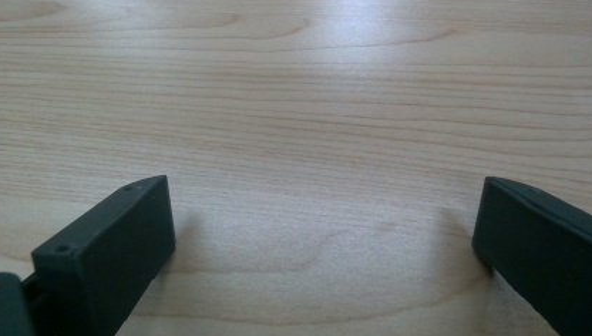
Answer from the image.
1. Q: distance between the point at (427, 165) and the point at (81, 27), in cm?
They're about 16.0 centimeters apart.
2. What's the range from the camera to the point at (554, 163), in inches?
Roughly 4.2 inches from the viewpoint.
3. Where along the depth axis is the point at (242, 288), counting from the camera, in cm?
I'd estimate 9.0 centimeters.
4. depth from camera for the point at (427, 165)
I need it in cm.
It's roughly 10.6 centimeters from the lens.
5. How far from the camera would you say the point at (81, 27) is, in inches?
I'd say 5.5 inches.
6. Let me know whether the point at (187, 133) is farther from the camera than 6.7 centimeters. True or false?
True.
